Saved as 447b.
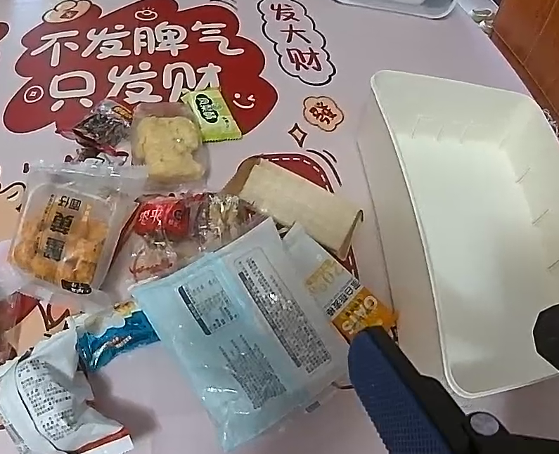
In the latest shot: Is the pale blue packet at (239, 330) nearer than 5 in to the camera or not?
no
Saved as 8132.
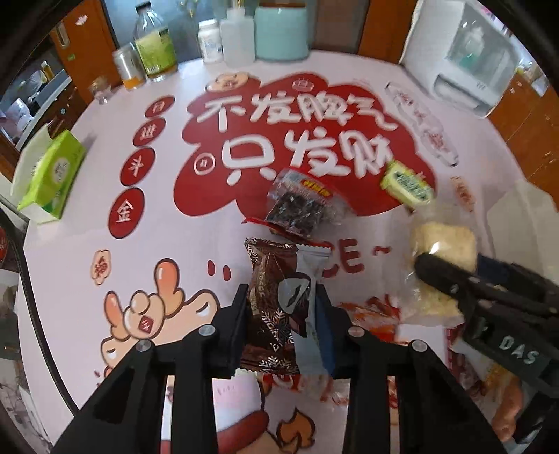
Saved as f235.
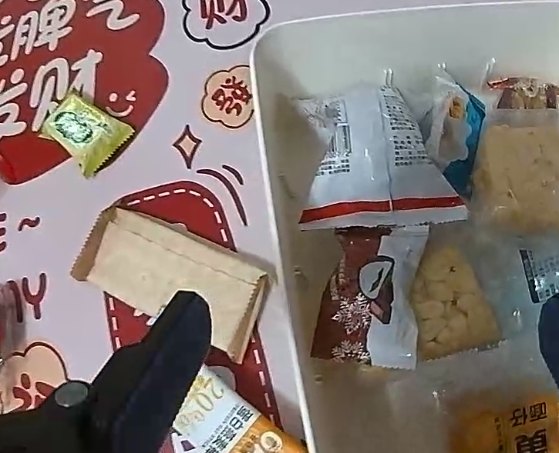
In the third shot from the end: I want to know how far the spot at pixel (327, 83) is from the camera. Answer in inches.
20.5
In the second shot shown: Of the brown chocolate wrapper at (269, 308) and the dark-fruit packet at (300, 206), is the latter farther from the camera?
yes
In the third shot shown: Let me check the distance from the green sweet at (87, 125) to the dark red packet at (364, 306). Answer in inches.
9.3
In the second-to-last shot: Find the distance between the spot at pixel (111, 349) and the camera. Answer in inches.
5.6
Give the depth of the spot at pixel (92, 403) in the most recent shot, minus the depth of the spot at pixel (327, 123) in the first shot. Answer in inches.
-15.8
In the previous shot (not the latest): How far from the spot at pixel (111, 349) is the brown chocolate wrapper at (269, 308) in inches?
7.2
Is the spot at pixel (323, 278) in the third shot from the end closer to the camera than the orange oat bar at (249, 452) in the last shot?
no
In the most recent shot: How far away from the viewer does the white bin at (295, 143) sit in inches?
11.0
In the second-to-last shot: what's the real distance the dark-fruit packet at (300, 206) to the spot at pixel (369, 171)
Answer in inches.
4.1
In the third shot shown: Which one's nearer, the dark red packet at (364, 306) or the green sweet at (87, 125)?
dark red packet
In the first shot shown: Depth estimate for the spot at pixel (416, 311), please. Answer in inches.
12.9
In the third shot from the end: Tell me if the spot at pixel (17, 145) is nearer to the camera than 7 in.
no
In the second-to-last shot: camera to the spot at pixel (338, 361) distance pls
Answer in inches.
2.5
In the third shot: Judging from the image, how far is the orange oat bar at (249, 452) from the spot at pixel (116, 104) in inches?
10.5
